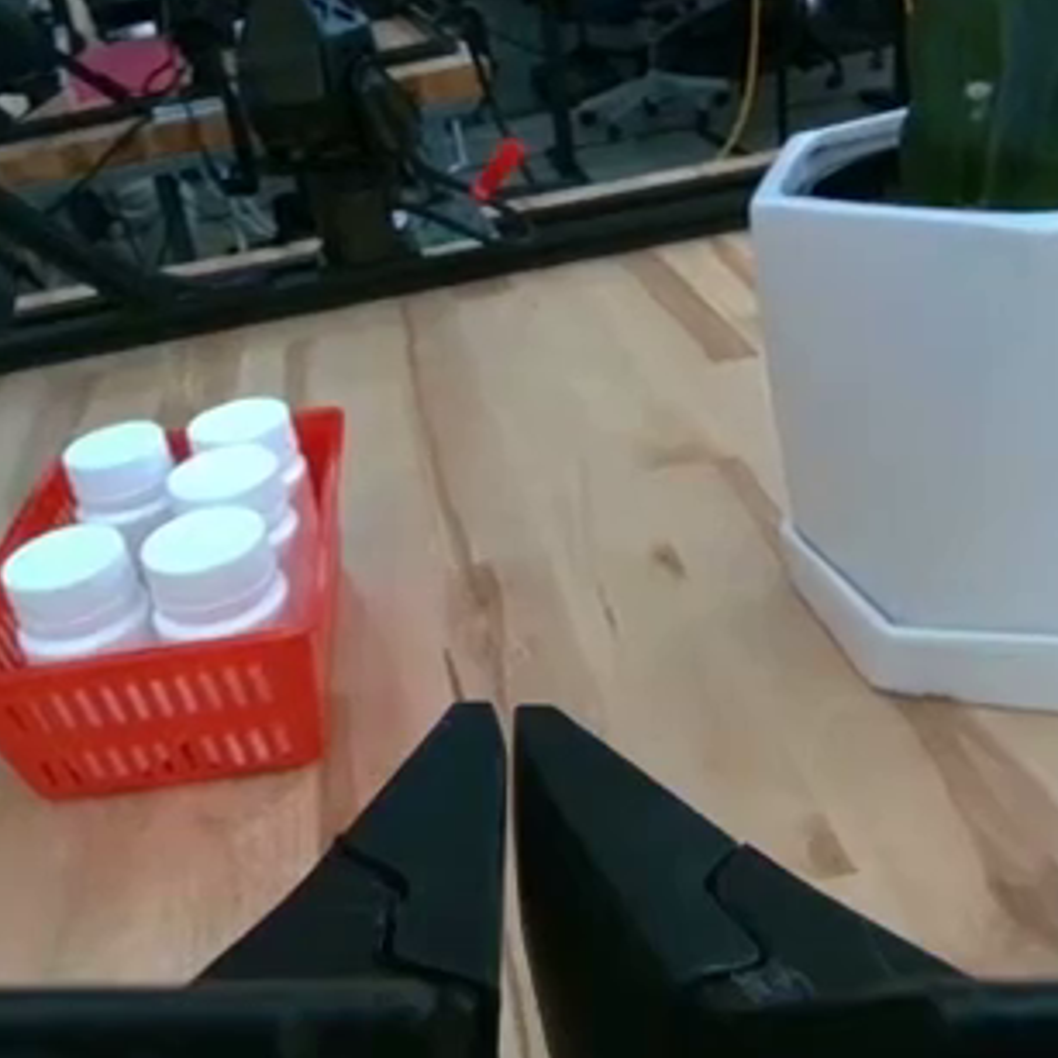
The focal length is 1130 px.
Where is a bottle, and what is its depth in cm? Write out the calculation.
Location: (215, 580)
Edge pixels: (149, 585), (278, 562)
Span in the image = sqrt((278 - 149)^2 + (585 - 562)^2) = 131 px
Actual span ≈ 3.5 cm
Depth = focal length * actual span / span in the image = 1130 * 3.5 / 131 = 30.2 cm
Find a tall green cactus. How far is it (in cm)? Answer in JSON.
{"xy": [1052, 39], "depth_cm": 24.4}
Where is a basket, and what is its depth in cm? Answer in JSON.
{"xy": [170, 715], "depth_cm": 31.5}
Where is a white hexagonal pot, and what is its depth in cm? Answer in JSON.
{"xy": [1035, 360], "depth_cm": 24.5}
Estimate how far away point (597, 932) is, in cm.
7.5
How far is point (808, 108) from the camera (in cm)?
439.7
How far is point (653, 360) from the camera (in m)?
0.557
